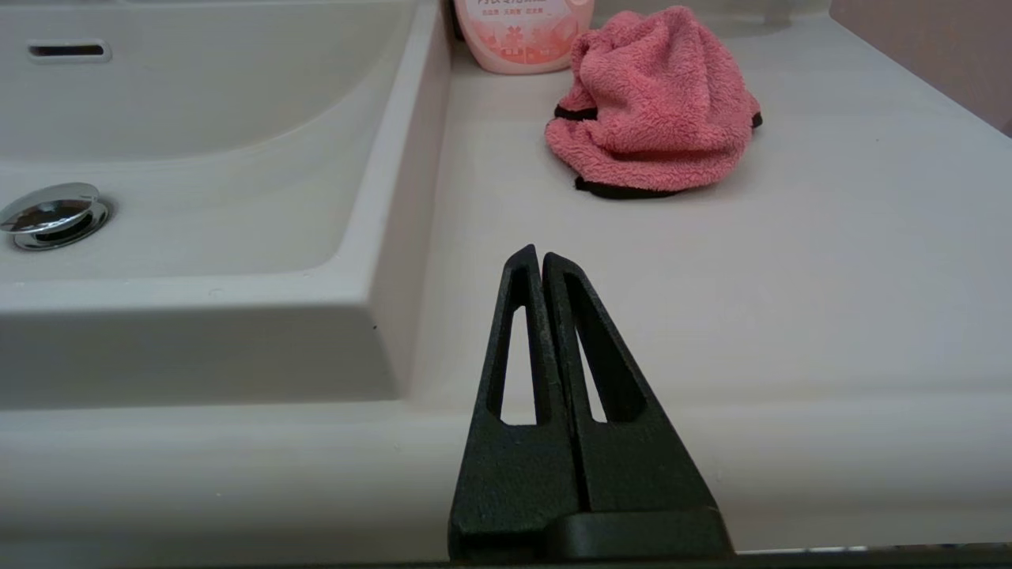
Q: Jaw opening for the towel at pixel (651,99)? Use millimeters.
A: ~119 mm
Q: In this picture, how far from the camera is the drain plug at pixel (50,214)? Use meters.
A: ~0.384 m
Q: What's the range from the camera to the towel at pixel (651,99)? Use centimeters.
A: ~28.2 cm
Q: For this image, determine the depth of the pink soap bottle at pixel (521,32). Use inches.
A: ~15.6 in
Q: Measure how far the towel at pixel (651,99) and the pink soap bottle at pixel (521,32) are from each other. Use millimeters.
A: ~163 mm
